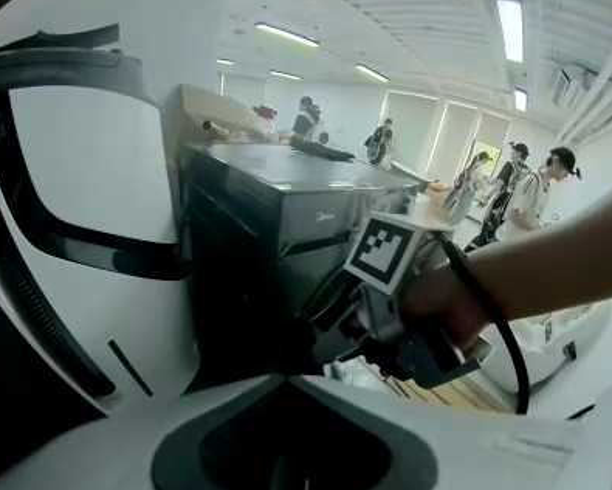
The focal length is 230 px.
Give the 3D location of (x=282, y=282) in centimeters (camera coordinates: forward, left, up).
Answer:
(47.7, 4.8, -7.9)

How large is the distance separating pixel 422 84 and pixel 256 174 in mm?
5795

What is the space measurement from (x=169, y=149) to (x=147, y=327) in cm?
139.2

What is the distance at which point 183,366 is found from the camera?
1.804ft

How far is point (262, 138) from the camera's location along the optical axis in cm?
110.7

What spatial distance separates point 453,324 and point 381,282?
72mm

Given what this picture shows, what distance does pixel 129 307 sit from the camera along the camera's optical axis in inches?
13.81

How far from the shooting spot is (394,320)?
187 millimetres

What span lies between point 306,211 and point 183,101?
54.17 inches

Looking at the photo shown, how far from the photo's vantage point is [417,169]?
191.80 inches

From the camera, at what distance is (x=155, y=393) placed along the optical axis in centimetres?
46.0

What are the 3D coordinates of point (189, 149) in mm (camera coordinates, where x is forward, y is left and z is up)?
(640, 350, 299)

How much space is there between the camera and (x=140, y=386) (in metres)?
0.41

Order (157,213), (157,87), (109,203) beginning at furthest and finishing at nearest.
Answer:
(157,87) > (157,213) > (109,203)

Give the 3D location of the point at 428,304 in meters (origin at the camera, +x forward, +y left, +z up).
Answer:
(0.188, -0.106, -0.050)

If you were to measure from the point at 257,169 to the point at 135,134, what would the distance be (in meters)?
0.24

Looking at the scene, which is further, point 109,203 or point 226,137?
point 226,137

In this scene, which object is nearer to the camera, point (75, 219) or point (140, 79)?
point (75, 219)

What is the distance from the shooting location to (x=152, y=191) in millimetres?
365

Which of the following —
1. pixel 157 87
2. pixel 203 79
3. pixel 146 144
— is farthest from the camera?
pixel 203 79

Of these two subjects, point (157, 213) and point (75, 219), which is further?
point (157, 213)

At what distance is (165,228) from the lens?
413mm

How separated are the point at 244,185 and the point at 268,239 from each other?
125mm
